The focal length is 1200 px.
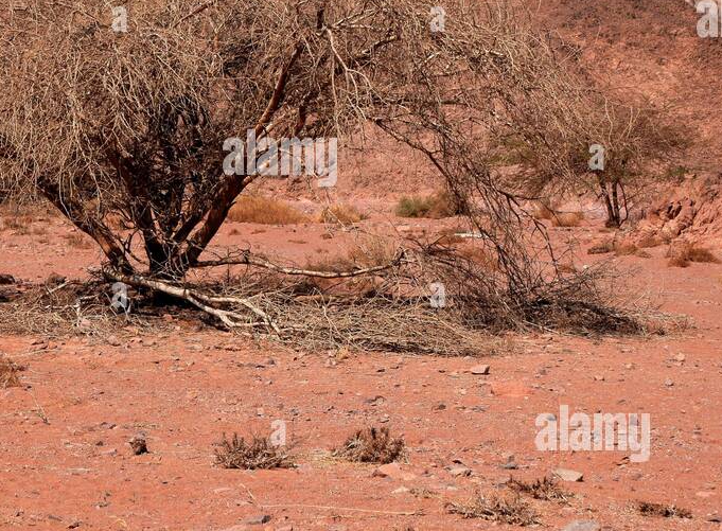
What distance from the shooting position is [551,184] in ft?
85.1

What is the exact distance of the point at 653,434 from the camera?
328 inches

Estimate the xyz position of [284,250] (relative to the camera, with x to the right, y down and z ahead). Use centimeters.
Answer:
(-127, -25, 1989)

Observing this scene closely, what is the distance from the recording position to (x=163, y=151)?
1222 cm

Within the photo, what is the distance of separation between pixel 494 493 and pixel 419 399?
2.65 meters

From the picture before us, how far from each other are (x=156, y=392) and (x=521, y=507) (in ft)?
12.8

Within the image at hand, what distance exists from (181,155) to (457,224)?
571 inches

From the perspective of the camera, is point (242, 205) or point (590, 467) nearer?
point (590, 467)

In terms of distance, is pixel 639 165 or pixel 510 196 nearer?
pixel 510 196

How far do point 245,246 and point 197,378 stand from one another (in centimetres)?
1108

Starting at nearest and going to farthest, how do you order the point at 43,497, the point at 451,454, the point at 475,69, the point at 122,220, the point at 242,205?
1. the point at 43,497
2. the point at 451,454
3. the point at 475,69
4. the point at 122,220
5. the point at 242,205

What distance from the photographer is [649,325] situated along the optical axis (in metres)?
12.8

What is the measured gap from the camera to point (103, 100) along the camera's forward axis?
1092cm

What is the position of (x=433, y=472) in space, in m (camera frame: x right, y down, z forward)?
(0.43, 1.23, 7.25)

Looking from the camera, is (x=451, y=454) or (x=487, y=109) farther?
(x=487, y=109)

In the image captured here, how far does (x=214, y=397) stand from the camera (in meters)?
9.25

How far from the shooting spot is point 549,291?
13.0m

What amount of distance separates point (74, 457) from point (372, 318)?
4761mm

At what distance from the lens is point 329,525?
20.2 feet

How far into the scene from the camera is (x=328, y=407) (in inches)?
354

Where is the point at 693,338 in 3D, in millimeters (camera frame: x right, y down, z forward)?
(3356, 732, 12422)

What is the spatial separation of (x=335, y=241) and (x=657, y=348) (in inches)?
403

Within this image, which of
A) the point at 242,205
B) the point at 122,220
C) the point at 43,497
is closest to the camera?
the point at 43,497
